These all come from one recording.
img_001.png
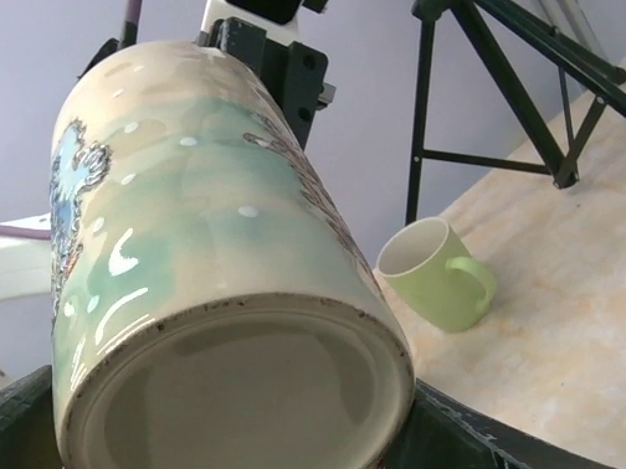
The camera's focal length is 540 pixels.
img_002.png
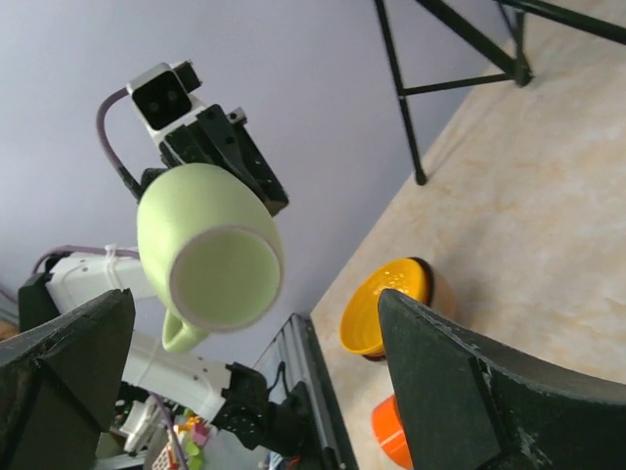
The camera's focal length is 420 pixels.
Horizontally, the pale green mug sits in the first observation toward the right.
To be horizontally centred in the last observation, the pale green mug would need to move right.
